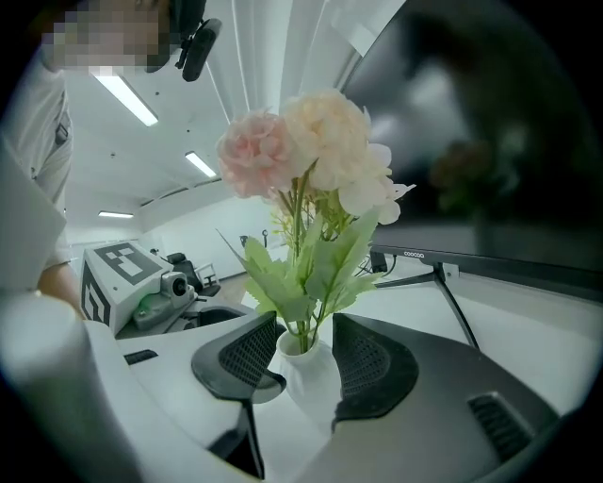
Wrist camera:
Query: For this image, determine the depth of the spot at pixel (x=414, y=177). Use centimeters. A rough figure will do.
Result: 17 cm.
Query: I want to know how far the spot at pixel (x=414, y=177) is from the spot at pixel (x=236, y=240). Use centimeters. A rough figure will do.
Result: 390 cm.
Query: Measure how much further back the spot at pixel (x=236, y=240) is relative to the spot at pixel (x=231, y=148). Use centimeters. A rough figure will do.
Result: 350 cm.
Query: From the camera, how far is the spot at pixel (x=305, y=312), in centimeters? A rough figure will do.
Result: 9 cm.
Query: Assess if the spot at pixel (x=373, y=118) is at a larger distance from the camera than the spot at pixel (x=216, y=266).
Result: No.
